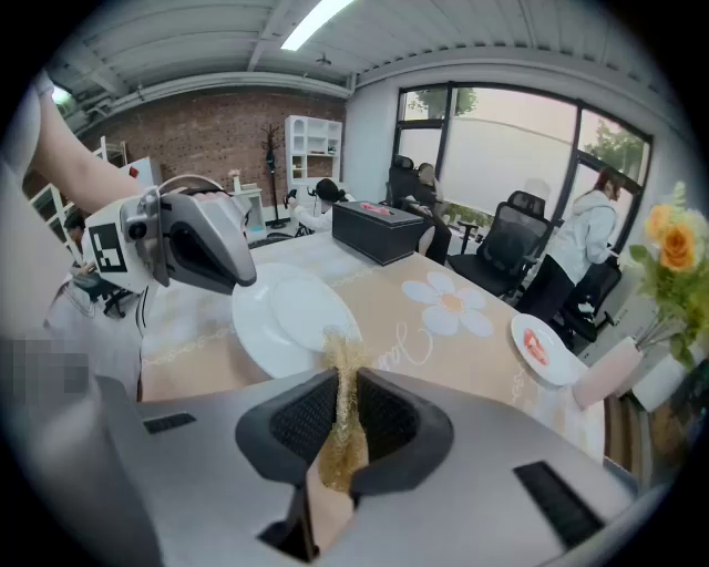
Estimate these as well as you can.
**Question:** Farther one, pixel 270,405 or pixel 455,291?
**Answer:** pixel 455,291

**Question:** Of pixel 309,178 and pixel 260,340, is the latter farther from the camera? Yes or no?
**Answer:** no

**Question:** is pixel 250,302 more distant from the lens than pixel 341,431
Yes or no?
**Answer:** yes

